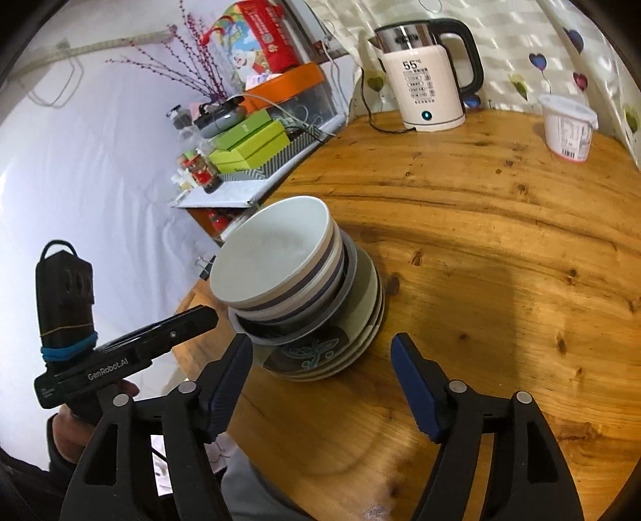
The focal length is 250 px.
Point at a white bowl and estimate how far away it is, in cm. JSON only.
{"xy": [281, 243], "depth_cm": 21.7}
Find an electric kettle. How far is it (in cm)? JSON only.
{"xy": [435, 87], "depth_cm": 32.5}
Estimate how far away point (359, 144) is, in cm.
47.8
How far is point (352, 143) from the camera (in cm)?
49.8
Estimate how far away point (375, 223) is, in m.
0.300
